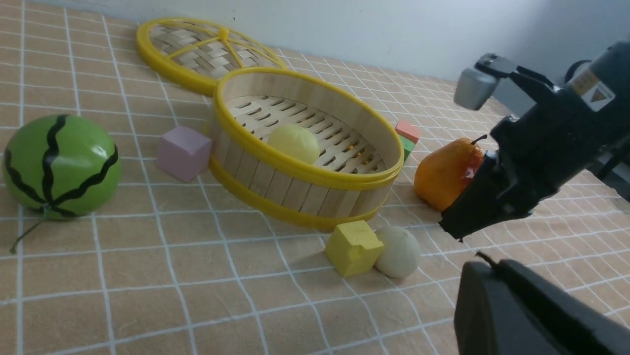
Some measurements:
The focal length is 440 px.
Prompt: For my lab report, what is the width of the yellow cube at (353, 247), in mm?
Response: 49 mm

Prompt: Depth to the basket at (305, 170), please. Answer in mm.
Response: 401 mm

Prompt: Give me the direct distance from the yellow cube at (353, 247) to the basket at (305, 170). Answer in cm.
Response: 8.0 cm

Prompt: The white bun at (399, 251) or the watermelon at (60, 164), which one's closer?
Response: The watermelon

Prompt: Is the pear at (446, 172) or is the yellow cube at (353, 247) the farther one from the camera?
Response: The pear

